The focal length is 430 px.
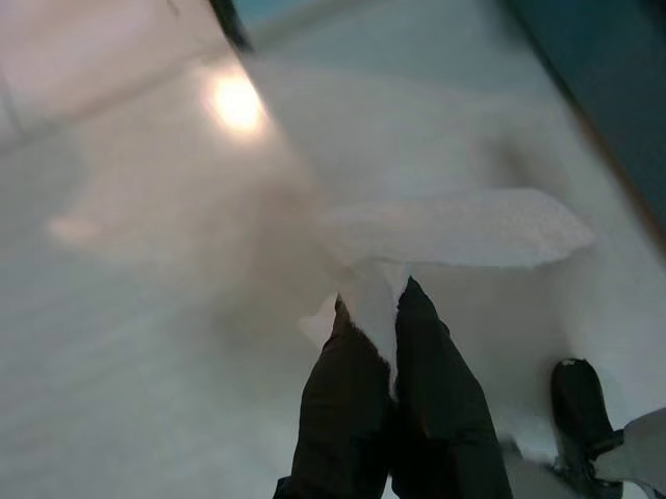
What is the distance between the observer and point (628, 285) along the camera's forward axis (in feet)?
1.98

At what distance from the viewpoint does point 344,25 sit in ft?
2.73

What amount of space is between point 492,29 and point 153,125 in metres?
0.68

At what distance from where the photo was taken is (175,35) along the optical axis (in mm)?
836

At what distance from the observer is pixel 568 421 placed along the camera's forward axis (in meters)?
0.53

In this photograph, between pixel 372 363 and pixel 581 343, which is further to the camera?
pixel 581 343

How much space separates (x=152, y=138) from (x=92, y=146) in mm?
127

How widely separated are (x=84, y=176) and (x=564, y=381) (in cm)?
88.2

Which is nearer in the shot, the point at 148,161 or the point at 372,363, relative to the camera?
the point at 372,363

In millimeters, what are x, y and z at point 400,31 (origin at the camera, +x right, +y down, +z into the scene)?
(123, -429, 832)

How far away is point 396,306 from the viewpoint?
7.8cm

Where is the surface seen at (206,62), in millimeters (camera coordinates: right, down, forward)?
(-254, -360, 813)

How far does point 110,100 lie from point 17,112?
194 mm

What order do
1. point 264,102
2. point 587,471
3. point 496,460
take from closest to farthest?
1. point 496,460
2. point 587,471
3. point 264,102

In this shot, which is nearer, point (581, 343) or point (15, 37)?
point (581, 343)

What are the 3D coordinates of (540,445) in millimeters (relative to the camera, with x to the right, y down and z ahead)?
(278, 270, 575)

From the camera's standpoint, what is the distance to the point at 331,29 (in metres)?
0.83

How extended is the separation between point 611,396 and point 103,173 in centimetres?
92.3

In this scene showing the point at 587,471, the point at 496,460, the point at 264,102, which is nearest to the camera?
the point at 496,460

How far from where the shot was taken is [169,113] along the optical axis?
80.0 cm

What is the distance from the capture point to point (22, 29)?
87.3 centimetres

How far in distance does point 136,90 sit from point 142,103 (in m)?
0.03

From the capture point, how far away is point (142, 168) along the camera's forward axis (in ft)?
2.60
